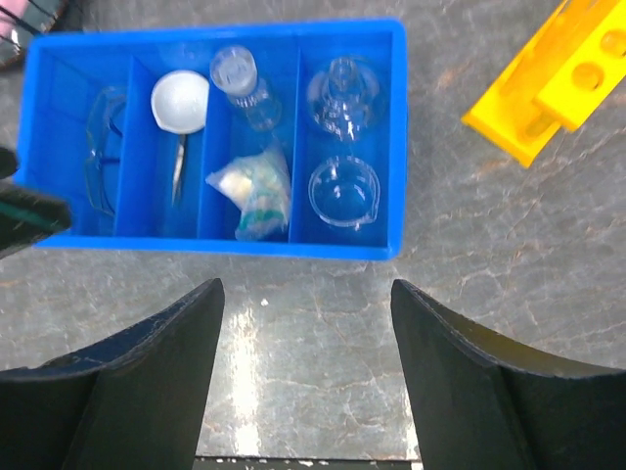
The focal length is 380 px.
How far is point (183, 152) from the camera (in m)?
0.406
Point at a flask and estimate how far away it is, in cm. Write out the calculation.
Position in the image: (342, 94)
Edge pixels: (318, 125), (373, 70)
Size in the image = sqrt((373 - 318)^2 + (125 - 70)^2) = 78 px
Real size ≈ 6.7 cm
Distance = focal length * real size / size in the image = 380 * 6.7 / 78 = 32.6 cm
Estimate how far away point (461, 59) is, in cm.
38.4
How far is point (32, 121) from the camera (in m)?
0.351
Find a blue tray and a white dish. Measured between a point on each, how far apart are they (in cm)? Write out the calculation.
Blue tray: at (215, 247), depth ≈ 30.9 cm
White dish: at (180, 101), depth ≈ 39.4 cm
Offset in the image plane ≈ 15.9 cm
Depth offset = 39.4 - 30.9 = 8.5 cm
Total distance = sqrt(offset in the image plane^2 + depth offset^2) = sqrt(15.9^2 + 8.5^2) = 18.0 cm
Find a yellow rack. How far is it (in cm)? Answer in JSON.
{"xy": [547, 88], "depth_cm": 28.0}
